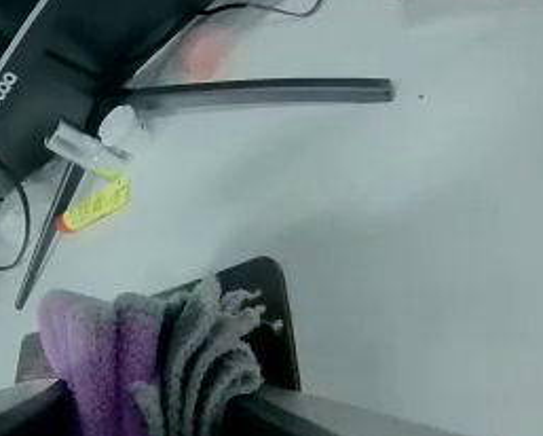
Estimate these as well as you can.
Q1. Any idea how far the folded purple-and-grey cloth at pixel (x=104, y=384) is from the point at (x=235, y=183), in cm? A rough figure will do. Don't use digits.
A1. Eleven centimetres.

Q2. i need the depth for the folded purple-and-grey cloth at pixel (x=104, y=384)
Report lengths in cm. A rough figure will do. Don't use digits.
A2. Eight centimetres.

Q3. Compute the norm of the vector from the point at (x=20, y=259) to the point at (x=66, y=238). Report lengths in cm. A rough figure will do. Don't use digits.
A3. Ten centimetres.

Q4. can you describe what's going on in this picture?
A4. a gripper is holding some fuzzy fabric over a pale tabletop. a dark monitor on a stand is in the upper left, with a few small items and cables around it.

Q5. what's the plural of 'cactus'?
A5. cacti or cactuses

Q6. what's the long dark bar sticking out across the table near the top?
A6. a leg of the monitor stand

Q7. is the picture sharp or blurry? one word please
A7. blurry

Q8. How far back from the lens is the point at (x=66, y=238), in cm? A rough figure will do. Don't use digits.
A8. Twenty-three centimetres.

